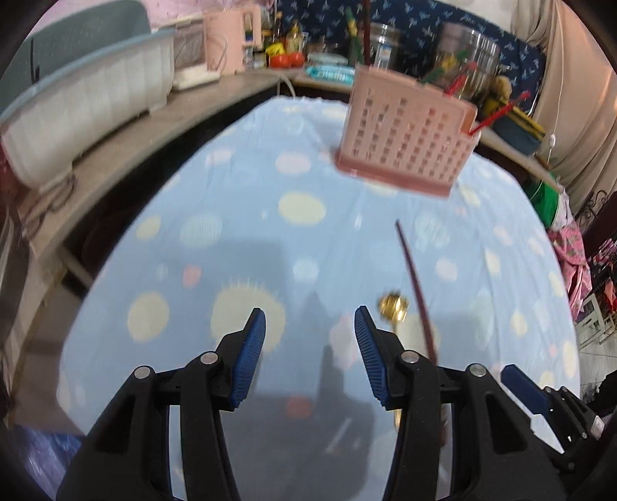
Question: How much farther away does pixel (235,151) sit than pixel (385,366)? Use inches. Just the number.
Answer: 9.6

Question: What's the distance from my viewpoint to pixel (317,433)? Use inches. Just the number.
Answer: 5.1

Question: For this image, determine the depth of pixel (321,130). Use inches. Just the number.
Answer: 15.0

Question: Quick one: depth of pixel (468,230)? Use inches. Just the number.
Answer: 10.7

Question: Which has more distance from the camera: pixel (432,127) or pixel (447,326)?
Answer: pixel (432,127)

Question: Kindly provide the distance between pixel (385,366) and pixel (317,433). Use inches. Just the number.
Answer: 4.2

